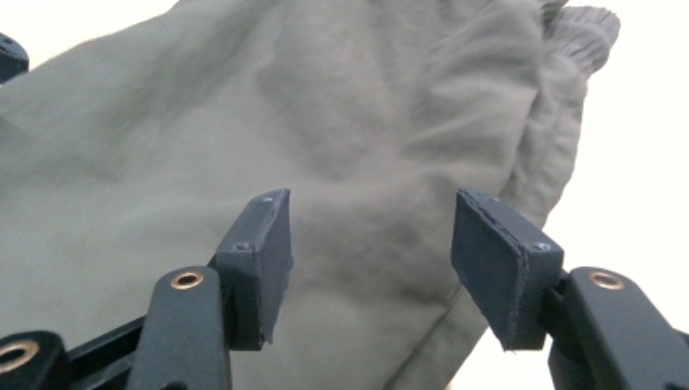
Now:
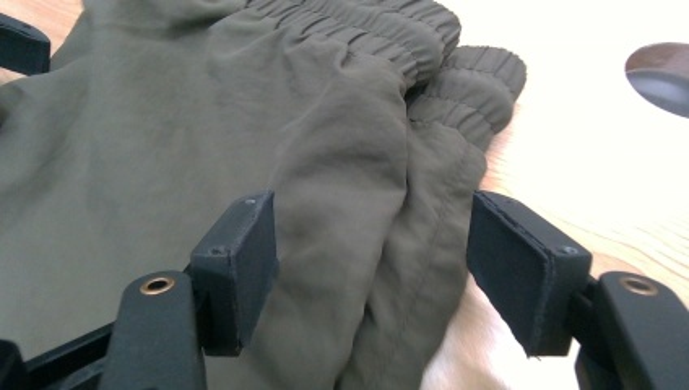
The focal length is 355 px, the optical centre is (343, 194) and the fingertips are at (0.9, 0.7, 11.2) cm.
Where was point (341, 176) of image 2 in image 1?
[486, 76]
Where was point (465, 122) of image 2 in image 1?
[574, 56]
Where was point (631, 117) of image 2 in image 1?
out of view
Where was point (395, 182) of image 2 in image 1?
[532, 81]
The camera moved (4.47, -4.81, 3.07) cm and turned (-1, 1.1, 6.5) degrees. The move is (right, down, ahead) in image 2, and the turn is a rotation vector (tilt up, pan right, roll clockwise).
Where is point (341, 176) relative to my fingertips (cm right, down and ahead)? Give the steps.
Same point in image 1: (486, 76)
Lens distortion: small
Corrected for the turn = (486, 76) rotated by (1, -1.1, -6.5) degrees = (464, 55)
Parallax in x = 464 - 341 = 123 px
Pixels from centre = 464 - 343 = 121 px
Depth = (focal length × move right - pixels from centre × move ahead) / parallax = (355 × 4.47 - 121 × 3.07) / 123 = (1586.85 - 371.47) / 123 = 1215.38 / 123 = 9.9 cm
Right of the camera = (x - centre x) × depth / focal length = (341 - 343) × 9.9 / 355 = -0.1 cm
Down from the camera = (y - centre y) × depth / focal length = (176 - 194) × 9.9 / 355 = -0.5 cm
From the fingertips = (right, down, depth) - fingertips = (-0.1, -0.5, 9.9) - (0.9, 0.7, 11.2) = (-1.0, -1.2, -1.3) cm
Would closing now pinch that exact spot? maybe
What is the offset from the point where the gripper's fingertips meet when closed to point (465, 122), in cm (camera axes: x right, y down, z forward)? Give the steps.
Same point in image 1: (574, 56)
Lens distortion: small
Corrected for the turn = (574, 56) rotated by (1, -1.1, -6.5) degrees = (549, 26)
Parallax in y = 26 - 122 = -96 px
Pixels from centre = 26 - 194 = -168 px
Depth = (focal length × move down - pixels from centre × move ahead) / parallax = (355 × (-4.81) - (-168) × 3.07) / (-96) = (-1707.55 - (-515.76)) / (-96) = -1191.79 / (-96) = 12.4 cm
Right of the camera = (x - centre x) × depth / focal length = (465 - 343) × 12.4 / 355 = 4.3 cm
Down from the camera = (y - centre y) × depth / focal length = (122 - 194) × 12.4 / 355 = -2.5 cm
From the fingertips = (right, down, depth) - fingertips = (4.3, -2.5, 12.4) - (0.9, 0.7, 11.2) = (3.4, -3.2, 1.2) cm
Would closing now pinch that exact spot? no
